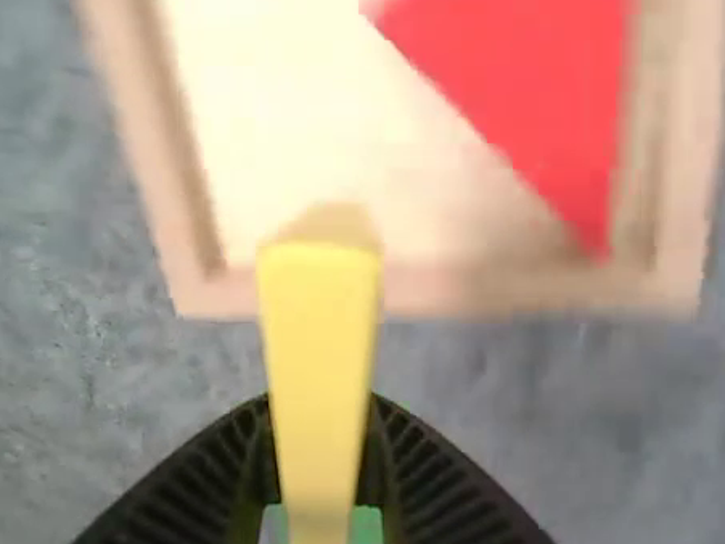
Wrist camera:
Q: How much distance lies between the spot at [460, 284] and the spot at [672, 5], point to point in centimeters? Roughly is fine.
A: Close to 7 centimeters.
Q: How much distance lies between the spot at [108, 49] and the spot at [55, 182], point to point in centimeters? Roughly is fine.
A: Close to 4 centimeters.
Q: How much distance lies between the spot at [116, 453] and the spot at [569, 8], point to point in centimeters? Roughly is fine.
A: Close to 17 centimeters.
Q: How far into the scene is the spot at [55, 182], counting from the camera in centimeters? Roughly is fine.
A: That's 18 centimeters.
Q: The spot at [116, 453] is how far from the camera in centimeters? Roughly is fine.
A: Around 22 centimeters.
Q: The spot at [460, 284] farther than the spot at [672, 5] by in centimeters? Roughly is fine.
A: About 3 centimeters.
